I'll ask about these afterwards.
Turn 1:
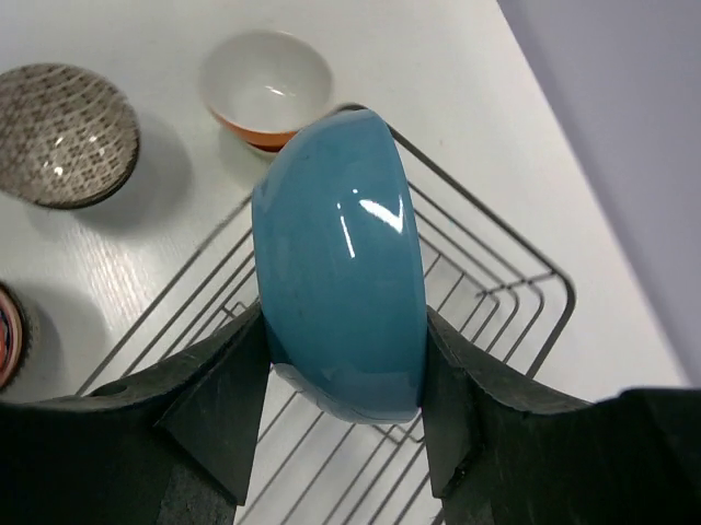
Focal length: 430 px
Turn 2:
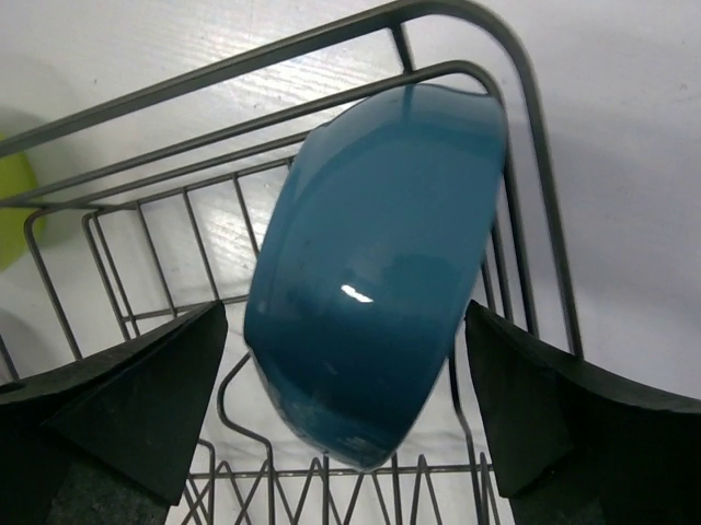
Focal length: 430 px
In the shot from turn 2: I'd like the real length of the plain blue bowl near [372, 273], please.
0.096 metres.
